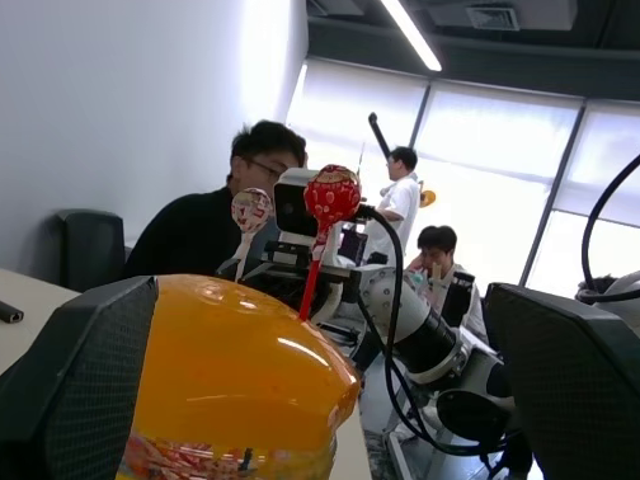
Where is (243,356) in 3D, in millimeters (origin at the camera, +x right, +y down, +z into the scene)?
(-30, 46, 194)

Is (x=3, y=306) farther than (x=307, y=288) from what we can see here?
Yes

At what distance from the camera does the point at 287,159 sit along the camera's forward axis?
3.786 feet

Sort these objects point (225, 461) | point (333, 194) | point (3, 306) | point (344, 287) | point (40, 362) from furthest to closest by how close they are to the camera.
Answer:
point (3, 306), point (344, 287), point (333, 194), point (225, 461), point (40, 362)

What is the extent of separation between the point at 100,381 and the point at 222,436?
0.122 m

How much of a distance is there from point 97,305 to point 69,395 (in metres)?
0.016

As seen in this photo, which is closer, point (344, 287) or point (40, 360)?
point (40, 360)

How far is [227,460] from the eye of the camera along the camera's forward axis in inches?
7.13

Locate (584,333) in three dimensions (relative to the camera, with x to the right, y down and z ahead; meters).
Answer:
(0.039, 0.014, 0.075)

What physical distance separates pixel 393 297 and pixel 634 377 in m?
0.370

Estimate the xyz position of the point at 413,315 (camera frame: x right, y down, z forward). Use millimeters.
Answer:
(82, 67, 448)

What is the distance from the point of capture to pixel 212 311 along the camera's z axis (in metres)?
0.208

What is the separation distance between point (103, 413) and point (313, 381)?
0.141 meters

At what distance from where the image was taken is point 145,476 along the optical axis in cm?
17.7

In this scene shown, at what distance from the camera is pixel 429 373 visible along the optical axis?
45.8 cm

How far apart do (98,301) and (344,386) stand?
0.526 ft

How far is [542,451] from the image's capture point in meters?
0.083

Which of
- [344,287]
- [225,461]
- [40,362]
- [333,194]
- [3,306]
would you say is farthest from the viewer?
[3,306]

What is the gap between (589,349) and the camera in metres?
0.073

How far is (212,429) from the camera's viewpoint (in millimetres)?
179

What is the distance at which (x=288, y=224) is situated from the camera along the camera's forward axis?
15.40 inches

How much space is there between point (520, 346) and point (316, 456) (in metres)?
0.135

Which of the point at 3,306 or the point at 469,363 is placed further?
the point at 3,306
